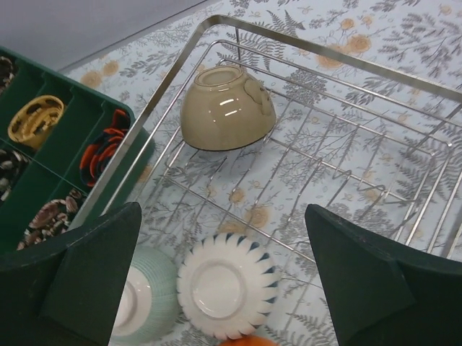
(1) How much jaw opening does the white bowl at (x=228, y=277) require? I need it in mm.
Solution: 99
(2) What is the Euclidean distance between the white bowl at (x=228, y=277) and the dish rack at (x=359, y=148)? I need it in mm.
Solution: 230
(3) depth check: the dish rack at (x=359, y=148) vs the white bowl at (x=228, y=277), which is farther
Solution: dish rack
